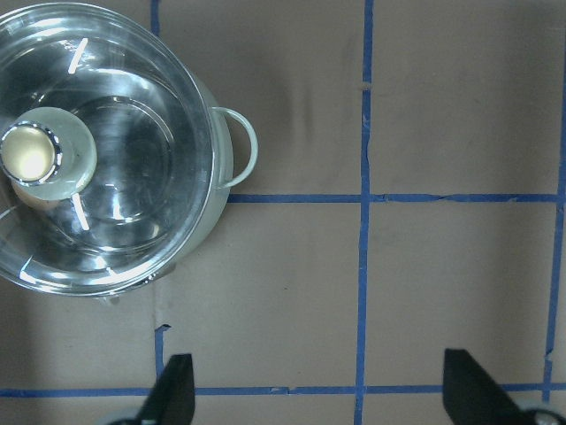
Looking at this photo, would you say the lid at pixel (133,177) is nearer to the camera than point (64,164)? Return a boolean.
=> false
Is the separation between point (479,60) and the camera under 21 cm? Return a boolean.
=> false
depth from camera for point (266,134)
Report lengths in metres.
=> 0.473 m
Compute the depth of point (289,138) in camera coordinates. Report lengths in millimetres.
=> 474 mm
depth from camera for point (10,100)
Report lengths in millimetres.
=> 379 mm
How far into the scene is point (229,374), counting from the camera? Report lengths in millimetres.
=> 500 mm
